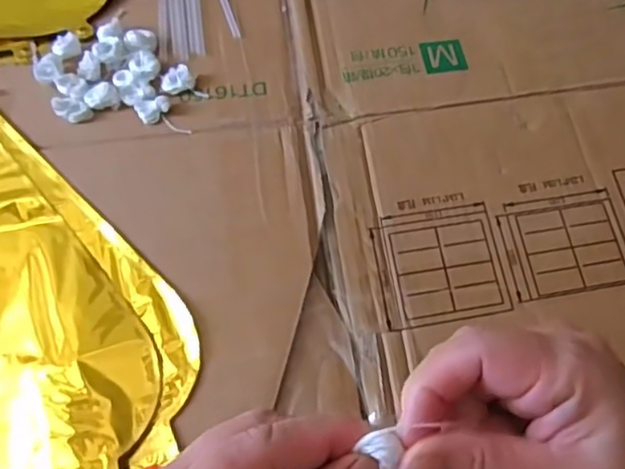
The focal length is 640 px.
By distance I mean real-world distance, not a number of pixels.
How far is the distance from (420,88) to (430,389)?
33.1 cm

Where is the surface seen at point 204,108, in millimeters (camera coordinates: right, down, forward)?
(-76, -94, 496)

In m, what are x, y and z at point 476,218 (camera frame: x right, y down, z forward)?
(0.116, -0.011, 0.431)

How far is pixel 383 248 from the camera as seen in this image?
1.406ft

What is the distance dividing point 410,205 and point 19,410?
0.873ft

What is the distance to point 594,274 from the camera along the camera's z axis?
1.327ft

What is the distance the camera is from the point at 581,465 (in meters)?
0.20

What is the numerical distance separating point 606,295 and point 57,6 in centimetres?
48.3

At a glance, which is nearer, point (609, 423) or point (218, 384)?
point (609, 423)

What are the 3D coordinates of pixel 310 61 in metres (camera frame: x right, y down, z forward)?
(0.002, -0.137, 0.510)

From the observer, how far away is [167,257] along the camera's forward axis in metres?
0.44

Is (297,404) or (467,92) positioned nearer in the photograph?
(297,404)

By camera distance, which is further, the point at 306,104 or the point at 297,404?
the point at 306,104

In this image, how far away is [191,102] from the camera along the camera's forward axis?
49.9cm

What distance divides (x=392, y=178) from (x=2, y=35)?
334 mm

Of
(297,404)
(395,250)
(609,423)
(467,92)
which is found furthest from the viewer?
(467,92)

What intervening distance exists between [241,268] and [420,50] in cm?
22.8

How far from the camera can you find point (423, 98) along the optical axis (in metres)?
0.48

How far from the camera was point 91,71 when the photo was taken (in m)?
0.51

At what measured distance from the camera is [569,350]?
0.20 m

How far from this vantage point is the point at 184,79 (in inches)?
19.83

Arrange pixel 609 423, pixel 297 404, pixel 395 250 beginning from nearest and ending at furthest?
pixel 609 423 → pixel 297 404 → pixel 395 250

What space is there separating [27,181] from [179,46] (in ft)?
0.50
